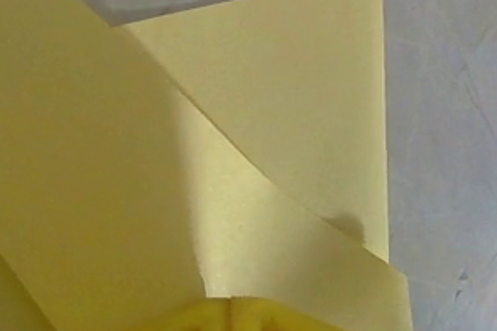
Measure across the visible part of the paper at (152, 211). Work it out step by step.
True size ≈ 3.1 cm
Opposite edges: (54, 325), (221, 134)
Size in pixels = √((221 - 54)² + (325 - 134)²) = 254 px
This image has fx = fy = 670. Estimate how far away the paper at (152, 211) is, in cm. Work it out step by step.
Depth = focal length × true size / size in pixels = 670 × 3.1 / 254 = 8.2 cm
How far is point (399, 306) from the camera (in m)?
0.128
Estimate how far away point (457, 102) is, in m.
0.135
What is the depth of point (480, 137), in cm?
14.5
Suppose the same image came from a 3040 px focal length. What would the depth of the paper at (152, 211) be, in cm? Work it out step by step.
Depth = focal length × true size / size in pixels = 3040 × 3.1 / 254 = 37.1 cm
